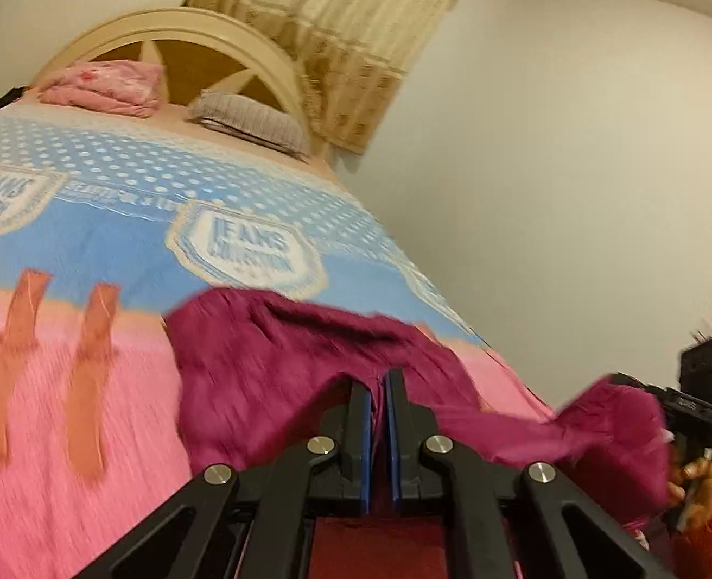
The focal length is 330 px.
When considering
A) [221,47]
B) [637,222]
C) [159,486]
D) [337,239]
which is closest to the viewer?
[159,486]

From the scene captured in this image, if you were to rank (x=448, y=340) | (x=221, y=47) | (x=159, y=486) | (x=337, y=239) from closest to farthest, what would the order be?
(x=159, y=486), (x=448, y=340), (x=337, y=239), (x=221, y=47)

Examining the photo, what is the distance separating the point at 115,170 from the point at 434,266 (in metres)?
1.651

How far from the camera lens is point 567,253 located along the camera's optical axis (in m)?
1.303

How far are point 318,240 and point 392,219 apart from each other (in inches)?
55.15

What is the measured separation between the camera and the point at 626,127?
1.059 meters

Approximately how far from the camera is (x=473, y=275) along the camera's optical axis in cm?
170.1

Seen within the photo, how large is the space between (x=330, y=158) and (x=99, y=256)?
1.730m

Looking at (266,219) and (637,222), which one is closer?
(266,219)

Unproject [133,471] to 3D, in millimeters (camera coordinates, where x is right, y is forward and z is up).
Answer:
(-190, 207, -151)

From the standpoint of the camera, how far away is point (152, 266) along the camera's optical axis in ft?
1.412

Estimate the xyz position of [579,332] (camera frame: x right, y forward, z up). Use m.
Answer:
(0.978, 1.238, -0.190)

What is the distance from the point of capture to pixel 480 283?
1.668 metres

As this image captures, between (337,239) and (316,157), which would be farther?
(316,157)

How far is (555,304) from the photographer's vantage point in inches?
52.72

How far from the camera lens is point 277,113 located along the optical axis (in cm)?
144.0

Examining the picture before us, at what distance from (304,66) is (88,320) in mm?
1727

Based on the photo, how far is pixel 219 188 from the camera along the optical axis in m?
0.775

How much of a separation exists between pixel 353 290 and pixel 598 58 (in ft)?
6.066

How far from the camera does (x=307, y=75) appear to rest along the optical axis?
1.565 m

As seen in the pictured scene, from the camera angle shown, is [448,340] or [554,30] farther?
[554,30]

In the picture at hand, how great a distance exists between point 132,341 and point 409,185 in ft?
6.462

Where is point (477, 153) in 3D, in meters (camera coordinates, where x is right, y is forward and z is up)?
(0.667, 1.681, 0.757)
